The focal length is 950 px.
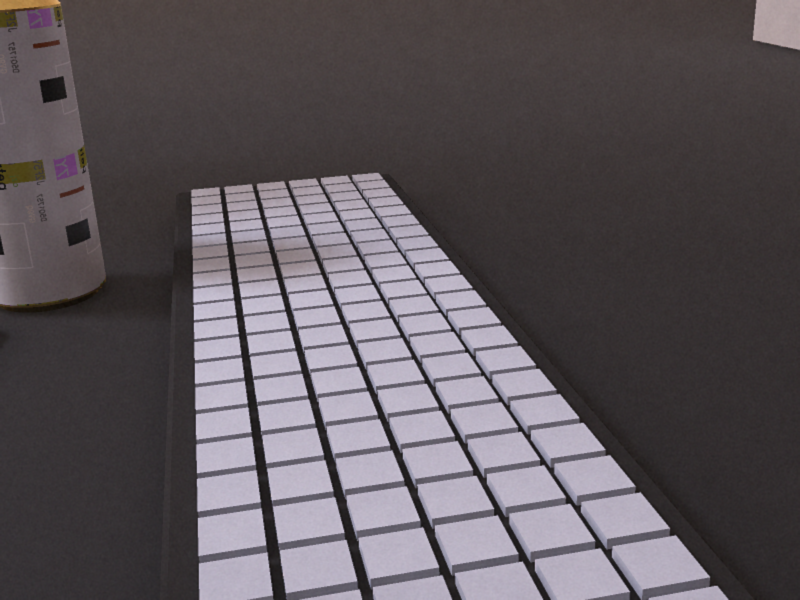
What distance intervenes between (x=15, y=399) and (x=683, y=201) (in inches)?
14.84

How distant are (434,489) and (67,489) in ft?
0.382

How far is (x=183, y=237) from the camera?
47.4 cm

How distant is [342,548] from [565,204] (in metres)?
0.363

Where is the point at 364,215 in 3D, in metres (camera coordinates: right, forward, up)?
(-0.018, 0.487, 0.043)

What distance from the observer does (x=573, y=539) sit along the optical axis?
224mm

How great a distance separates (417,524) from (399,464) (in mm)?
32

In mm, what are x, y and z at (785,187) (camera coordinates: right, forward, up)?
(230, 565, 67)

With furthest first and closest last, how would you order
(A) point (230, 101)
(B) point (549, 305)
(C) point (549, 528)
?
(A) point (230, 101) → (B) point (549, 305) → (C) point (549, 528)

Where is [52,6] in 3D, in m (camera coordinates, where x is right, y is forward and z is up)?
(-0.145, 0.394, 0.122)

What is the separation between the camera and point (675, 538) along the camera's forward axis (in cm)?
22.3

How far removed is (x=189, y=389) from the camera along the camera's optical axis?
314 mm

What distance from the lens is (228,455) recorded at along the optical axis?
0.876 ft

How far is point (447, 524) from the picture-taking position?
0.232m

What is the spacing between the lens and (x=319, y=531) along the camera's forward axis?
0.759 ft

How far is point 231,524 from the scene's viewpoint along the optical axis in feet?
0.773

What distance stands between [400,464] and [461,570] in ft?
0.168

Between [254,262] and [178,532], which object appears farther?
[254,262]

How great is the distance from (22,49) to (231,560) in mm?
257

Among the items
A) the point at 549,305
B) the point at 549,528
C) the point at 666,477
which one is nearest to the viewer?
the point at 549,528

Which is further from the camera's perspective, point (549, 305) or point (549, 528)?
point (549, 305)

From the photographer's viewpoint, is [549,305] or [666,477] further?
[549,305]

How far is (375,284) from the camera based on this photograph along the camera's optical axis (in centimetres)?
40.0
